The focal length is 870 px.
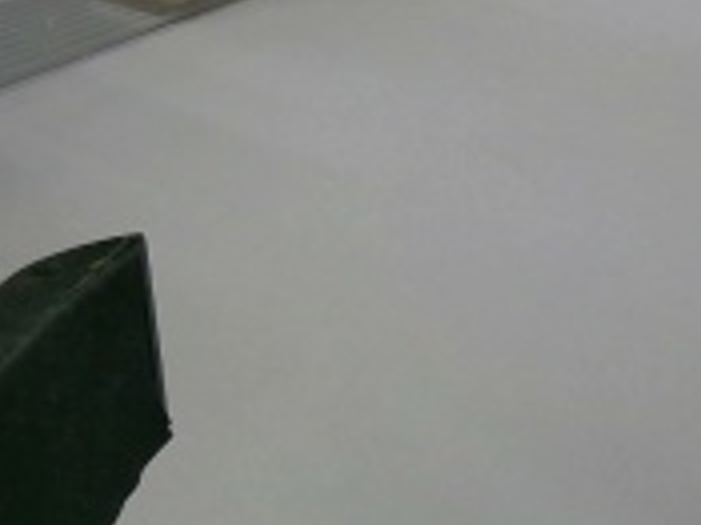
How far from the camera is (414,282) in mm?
241

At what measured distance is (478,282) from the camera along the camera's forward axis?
0.779 ft

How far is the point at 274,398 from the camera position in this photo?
0.212m

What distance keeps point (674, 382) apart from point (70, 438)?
156 millimetres

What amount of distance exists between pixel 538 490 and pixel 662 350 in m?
0.053

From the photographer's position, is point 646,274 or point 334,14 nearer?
point 646,274

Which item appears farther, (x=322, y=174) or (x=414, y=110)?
(x=414, y=110)

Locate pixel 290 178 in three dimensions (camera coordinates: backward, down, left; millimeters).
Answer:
(-292, -28, 18)

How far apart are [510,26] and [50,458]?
1.124ft

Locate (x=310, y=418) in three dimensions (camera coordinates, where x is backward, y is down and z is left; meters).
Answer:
(-0.205, 0.035, 0.008)

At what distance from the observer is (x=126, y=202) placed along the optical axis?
0.290m

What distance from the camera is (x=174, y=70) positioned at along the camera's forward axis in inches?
14.61

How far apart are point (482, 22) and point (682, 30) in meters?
0.090

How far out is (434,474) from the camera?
187 millimetres

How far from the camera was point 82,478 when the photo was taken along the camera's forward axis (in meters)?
0.082

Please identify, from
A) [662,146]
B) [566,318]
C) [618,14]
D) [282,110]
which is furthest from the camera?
[618,14]

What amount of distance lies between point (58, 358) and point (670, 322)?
0.174 m

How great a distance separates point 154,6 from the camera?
0.414 meters

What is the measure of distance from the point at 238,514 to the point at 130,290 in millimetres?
109

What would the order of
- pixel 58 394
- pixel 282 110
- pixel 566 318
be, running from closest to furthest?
1. pixel 58 394
2. pixel 566 318
3. pixel 282 110

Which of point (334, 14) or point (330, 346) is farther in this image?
point (334, 14)

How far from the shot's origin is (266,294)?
0.245 m

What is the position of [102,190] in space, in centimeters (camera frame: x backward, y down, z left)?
(-29.7, -2.4, 7.9)
